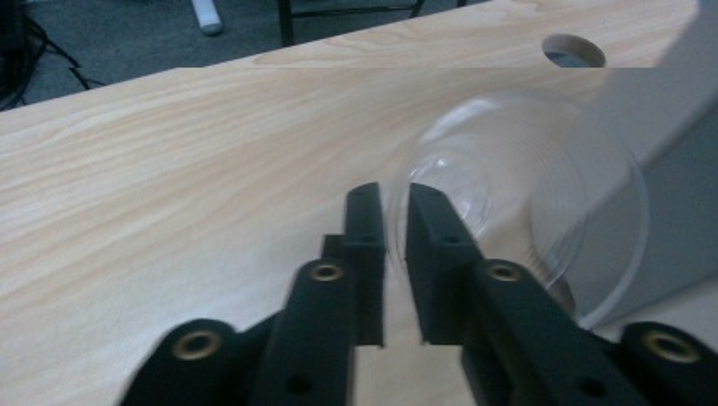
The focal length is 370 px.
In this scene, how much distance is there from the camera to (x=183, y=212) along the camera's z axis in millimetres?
197

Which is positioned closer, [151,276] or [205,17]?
[151,276]

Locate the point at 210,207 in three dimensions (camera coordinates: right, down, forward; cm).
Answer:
(-8.1, 0.2, 19.9)

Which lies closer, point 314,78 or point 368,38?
point 314,78

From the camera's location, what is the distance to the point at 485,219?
0.199m

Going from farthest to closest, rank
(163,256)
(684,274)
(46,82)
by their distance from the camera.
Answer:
(46,82) > (163,256) > (684,274)

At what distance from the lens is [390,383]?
0.516 ft

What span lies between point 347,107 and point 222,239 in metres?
0.117

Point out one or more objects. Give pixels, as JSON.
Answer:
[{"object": "clear plastic cup", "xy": [517, 195]}]

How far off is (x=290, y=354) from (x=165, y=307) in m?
0.142

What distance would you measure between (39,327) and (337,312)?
0.572ft

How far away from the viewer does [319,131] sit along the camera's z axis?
0.761 ft

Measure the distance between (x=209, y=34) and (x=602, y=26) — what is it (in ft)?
4.184

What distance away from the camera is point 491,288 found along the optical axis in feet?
0.228

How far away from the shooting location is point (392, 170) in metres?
0.218

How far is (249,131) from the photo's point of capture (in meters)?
0.229

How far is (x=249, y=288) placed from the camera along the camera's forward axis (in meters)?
0.177

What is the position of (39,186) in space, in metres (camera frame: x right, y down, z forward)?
(-0.176, -0.009, 0.201)
